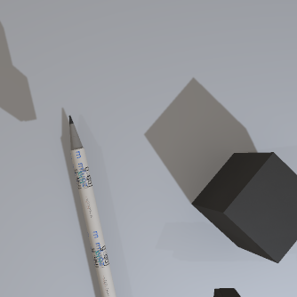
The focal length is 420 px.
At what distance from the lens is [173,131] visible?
0.29 meters

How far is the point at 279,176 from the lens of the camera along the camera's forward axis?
257mm

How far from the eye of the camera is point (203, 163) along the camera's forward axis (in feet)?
0.96

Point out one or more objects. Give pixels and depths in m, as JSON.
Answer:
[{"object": "pen", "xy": [93, 226], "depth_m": 0.261}, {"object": "cube", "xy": [259, 203], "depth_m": 0.253}]

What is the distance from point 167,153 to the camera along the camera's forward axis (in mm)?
287

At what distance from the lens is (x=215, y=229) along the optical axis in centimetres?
29.6

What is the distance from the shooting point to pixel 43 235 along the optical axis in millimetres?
261
